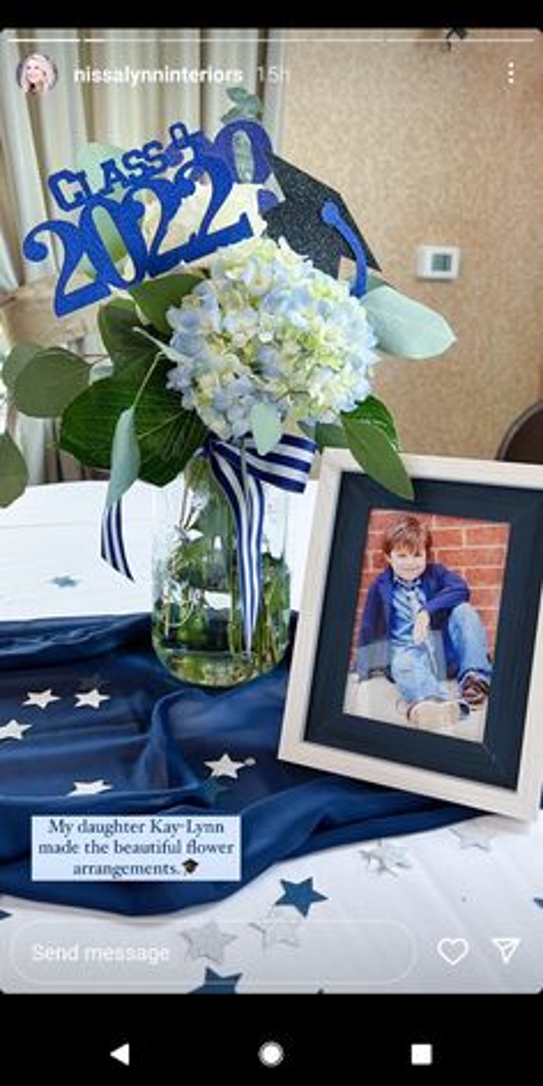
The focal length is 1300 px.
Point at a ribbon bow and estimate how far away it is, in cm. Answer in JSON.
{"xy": [242, 505], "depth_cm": 96.9}
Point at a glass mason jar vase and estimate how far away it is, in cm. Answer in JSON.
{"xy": [215, 583], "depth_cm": 101.3}
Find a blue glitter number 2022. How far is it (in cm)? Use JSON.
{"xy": [134, 235], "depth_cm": 89.6}
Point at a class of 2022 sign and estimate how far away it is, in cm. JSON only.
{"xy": [132, 210], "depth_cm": 89.8}
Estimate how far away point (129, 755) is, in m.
0.92
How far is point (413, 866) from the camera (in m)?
0.82
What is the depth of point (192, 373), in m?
0.89
